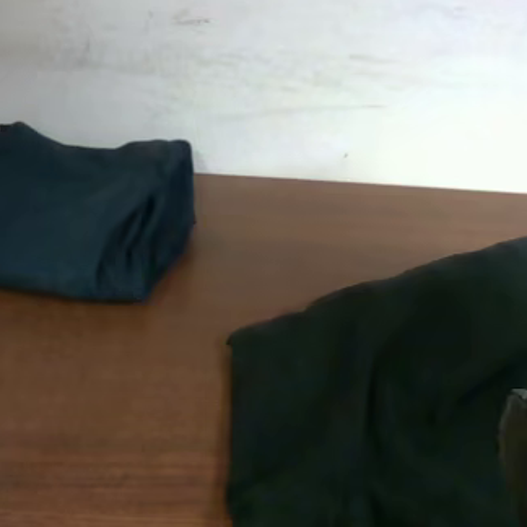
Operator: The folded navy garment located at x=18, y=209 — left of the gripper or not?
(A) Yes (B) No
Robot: A
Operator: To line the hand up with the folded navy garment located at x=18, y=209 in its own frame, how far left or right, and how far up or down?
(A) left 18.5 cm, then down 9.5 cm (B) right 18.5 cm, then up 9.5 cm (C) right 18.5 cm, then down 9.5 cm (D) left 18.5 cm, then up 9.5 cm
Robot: A
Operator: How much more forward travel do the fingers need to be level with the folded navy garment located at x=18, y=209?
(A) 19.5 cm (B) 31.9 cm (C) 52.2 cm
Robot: B
